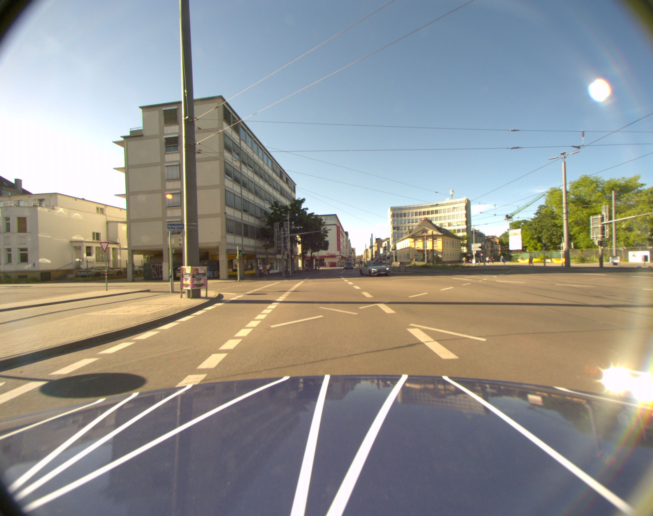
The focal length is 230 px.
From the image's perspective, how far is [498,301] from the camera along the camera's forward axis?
8.53 meters

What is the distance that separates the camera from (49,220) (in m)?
28.8

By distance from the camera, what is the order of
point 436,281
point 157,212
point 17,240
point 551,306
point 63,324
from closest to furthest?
1. point 63,324
2. point 551,306
3. point 436,281
4. point 157,212
5. point 17,240

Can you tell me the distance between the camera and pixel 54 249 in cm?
2915

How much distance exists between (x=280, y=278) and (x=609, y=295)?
23.8 meters

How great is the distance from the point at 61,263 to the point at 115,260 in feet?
20.7

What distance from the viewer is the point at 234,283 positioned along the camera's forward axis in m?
20.9

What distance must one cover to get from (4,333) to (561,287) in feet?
68.5

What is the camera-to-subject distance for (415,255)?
73.8 m

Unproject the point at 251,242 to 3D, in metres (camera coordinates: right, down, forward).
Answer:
(-10.03, -2.42, 30.24)

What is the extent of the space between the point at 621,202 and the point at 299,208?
74.7 meters

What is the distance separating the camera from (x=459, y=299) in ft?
30.3

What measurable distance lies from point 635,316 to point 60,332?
14.4 metres

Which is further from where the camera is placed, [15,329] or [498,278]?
[498,278]

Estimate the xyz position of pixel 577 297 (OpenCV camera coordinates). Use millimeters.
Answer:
(9918, 1471, 9093)

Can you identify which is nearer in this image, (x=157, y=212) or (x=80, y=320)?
(x=80, y=320)

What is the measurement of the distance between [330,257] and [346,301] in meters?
61.1

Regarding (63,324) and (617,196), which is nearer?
(63,324)

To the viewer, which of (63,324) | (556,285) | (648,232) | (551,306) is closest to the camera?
(63,324)

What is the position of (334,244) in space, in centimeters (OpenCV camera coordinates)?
(212, -495, 6931)

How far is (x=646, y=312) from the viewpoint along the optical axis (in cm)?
651

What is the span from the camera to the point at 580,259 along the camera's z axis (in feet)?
139

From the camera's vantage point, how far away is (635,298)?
8.53 m
